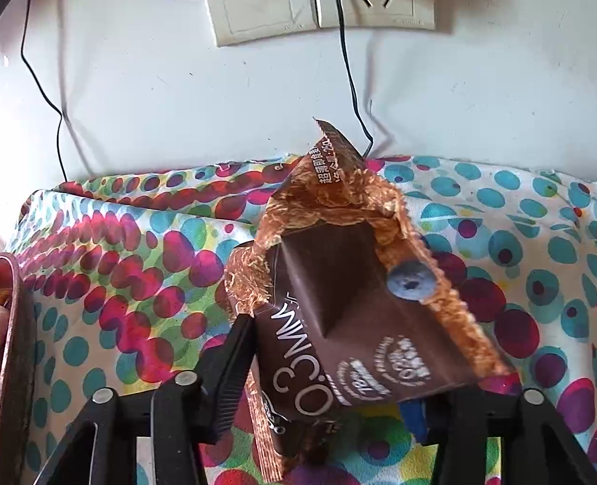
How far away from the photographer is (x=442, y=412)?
0.198 ft

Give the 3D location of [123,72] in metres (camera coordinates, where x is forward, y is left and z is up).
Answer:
(0.226, 0.182, 0.173)

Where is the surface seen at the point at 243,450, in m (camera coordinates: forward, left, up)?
(0.113, 0.028, -0.098)

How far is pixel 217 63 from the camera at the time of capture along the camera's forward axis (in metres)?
0.213

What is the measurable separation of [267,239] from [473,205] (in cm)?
16.8

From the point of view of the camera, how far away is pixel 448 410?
0.059 metres

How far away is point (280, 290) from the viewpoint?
9.3 centimetres

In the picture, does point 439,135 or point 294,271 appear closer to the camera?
point 294,271

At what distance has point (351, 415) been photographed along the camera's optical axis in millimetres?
117

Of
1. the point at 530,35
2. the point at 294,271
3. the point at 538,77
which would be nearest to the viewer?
the point at 294,271

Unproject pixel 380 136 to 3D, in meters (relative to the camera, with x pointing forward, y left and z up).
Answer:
(0.237, -0.069, 0.091)

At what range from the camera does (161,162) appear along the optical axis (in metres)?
0.308

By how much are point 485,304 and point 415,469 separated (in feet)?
0.311

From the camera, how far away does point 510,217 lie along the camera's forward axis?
6.34 inches

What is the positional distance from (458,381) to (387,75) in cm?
21.6

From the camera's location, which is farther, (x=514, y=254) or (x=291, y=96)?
(x=291, y=96)

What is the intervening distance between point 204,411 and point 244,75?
0.790 feet

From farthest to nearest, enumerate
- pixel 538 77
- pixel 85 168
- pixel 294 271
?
pixel 85 168, pixel 538 77, pixel 294 271

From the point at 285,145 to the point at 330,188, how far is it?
178 mm

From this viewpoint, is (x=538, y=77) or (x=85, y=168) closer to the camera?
(x=538, y=77)

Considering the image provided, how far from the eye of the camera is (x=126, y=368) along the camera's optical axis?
0.151 m

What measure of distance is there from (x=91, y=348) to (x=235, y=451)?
0.429 ft

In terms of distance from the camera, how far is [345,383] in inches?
2.77
